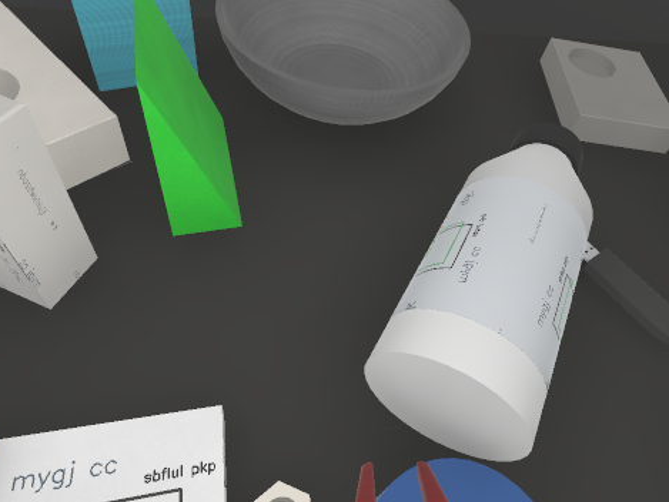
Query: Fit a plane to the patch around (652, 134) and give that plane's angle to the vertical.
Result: 1°
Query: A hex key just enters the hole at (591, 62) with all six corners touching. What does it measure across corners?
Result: 3 cm
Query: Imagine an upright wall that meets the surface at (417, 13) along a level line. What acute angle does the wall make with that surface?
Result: 24°
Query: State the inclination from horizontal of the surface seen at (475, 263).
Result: 24°
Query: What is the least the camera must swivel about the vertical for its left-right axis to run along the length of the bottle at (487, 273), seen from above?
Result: 60°
